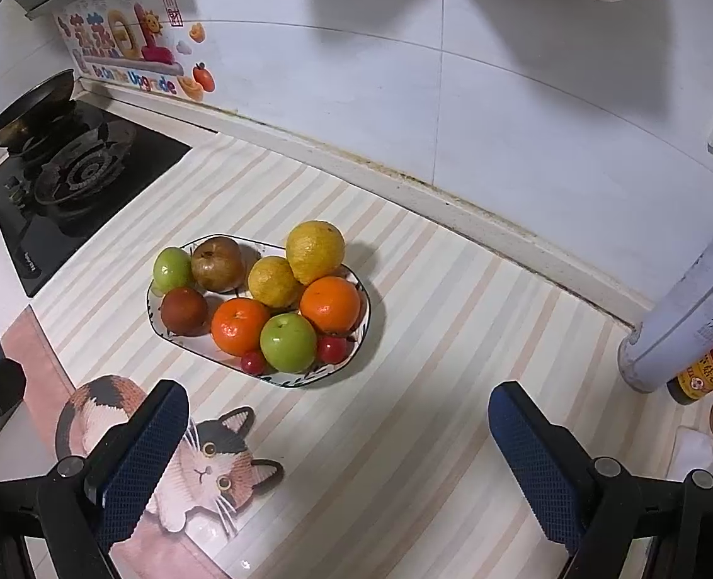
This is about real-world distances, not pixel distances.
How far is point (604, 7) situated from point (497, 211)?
274mm

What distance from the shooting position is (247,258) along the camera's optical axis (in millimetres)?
467

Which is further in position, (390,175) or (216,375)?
(390,175)

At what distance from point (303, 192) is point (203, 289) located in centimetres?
20.3

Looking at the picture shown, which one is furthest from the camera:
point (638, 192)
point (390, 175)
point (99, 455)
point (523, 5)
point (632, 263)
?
point (390, 175)

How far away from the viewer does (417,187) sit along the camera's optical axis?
0.480 meters

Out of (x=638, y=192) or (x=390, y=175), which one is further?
(x=390, y=175)

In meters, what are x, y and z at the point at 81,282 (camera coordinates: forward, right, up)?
(0.486, -0.417, 0.008)

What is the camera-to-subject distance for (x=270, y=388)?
0.393 meters

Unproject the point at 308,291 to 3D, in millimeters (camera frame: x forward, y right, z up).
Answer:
(395, -49, -2)

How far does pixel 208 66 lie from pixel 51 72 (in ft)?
2.794

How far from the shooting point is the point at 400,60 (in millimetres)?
353

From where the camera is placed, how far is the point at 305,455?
353mm

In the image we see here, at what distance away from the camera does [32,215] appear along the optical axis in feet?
1.924

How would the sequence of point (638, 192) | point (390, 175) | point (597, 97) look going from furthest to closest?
point (390, 175)
point (638, 192)
point (597, 97)

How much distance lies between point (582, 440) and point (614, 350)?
0.394 ft

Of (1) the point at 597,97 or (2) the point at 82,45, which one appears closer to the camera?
(1) the point at 597,97

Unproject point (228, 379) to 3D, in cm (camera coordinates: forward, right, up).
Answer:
(40.0, -13.8, -9.8)

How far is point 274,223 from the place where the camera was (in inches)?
20.43

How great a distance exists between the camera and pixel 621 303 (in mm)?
388

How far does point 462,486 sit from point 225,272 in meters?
0.333

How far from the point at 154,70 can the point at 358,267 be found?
62.9 cm

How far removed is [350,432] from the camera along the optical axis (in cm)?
36.5
